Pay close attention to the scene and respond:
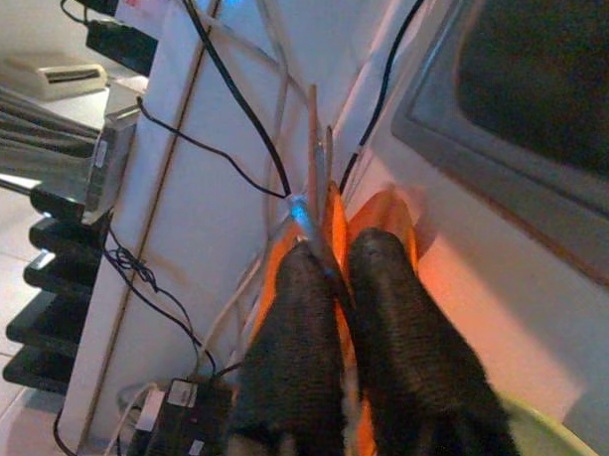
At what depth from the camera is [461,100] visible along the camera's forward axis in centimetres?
29.7

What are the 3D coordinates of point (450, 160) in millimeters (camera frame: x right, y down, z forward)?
(99, -45, 268)

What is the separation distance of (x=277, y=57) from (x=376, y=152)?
0.134 metres

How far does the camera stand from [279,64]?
0.395 metres

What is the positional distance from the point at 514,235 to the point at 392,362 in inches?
6.05

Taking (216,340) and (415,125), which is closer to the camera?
(415,125)

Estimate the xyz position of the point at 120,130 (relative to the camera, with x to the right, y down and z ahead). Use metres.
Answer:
(-0.177, -0.094, 0.389)

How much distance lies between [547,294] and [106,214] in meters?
0.434

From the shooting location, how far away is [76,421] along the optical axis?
597mm

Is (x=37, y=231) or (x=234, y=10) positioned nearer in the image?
(x=234, y=10)

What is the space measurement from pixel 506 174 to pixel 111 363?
571 mm

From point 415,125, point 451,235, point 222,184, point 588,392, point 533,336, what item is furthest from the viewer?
point 222,184

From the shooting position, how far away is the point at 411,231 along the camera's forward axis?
0.259m

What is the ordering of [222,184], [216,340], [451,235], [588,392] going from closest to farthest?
[588,392] < [451,235] < [222,184] < [216,340]

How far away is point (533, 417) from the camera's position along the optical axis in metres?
0.126

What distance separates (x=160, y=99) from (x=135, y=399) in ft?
1.411

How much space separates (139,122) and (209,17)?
128mm

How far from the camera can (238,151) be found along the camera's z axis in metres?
0.433

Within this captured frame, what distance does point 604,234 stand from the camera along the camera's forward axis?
0.143 metres

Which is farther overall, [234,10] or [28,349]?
[28,349]

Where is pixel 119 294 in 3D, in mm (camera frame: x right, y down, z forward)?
(-232, 84, 505)

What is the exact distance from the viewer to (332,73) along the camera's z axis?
0.423 meters

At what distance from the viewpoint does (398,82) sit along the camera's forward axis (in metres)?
0.404
